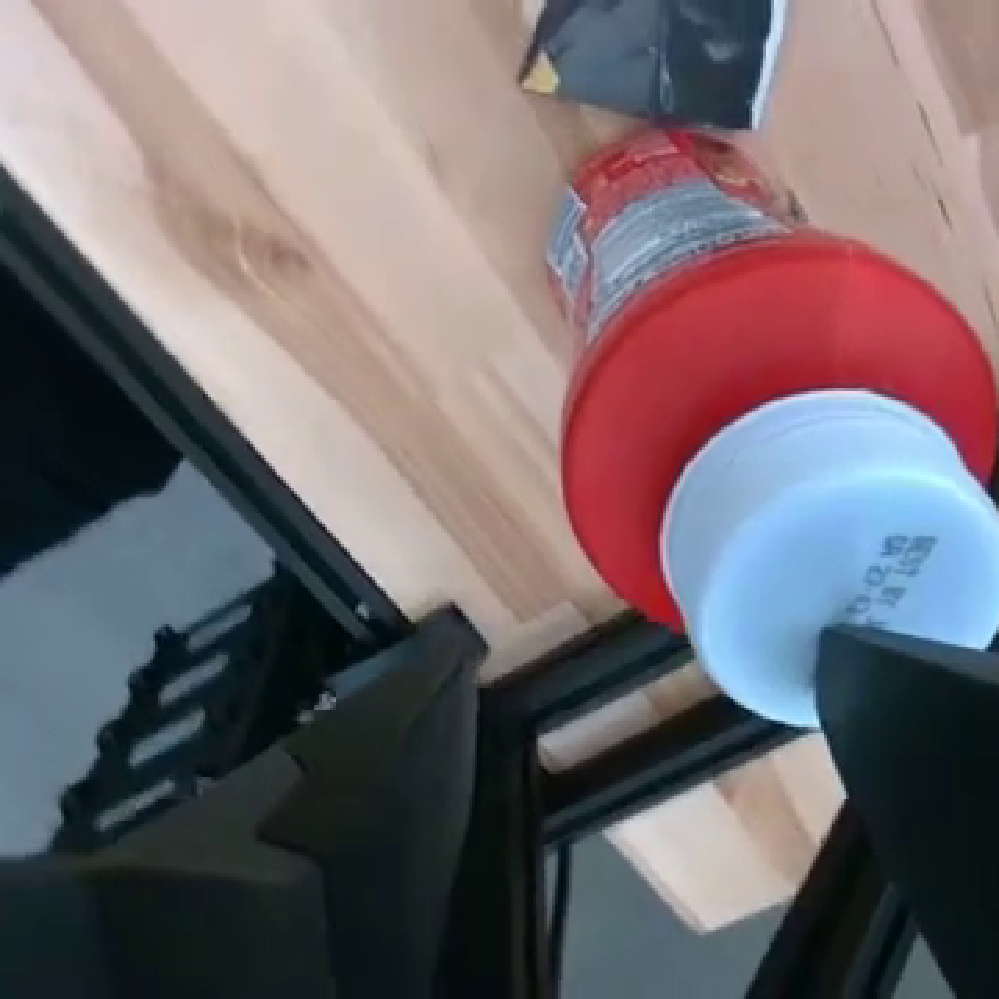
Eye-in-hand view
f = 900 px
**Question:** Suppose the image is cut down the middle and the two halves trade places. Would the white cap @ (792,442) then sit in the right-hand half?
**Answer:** no

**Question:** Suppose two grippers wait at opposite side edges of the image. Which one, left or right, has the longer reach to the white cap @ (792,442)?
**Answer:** left

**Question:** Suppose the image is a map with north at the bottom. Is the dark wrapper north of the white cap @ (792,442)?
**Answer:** no

